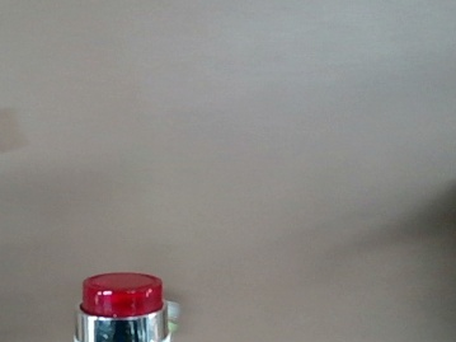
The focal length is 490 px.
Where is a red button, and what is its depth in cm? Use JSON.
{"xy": [111, 295], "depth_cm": 13.9}
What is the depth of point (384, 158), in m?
0.38
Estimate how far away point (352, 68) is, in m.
0.36
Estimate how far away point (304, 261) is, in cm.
38.9
